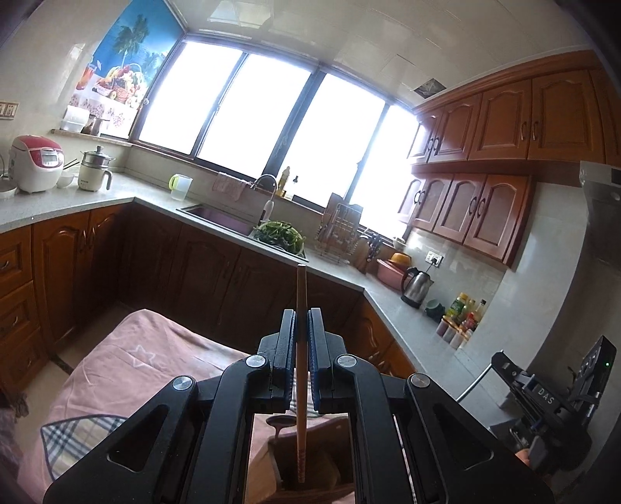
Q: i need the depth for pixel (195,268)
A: 1225 millimetres.
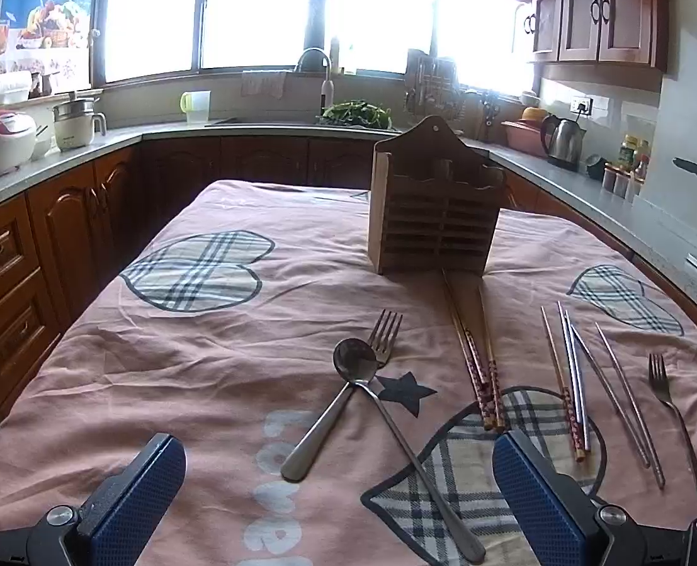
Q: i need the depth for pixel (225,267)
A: 417 millimetres.
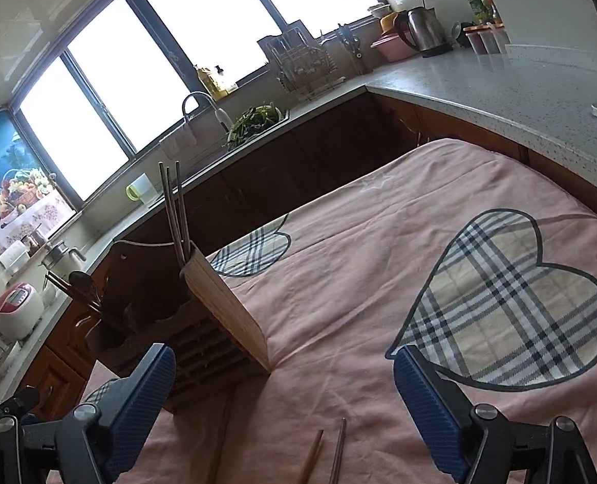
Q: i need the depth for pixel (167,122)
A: 1871 millimetres.
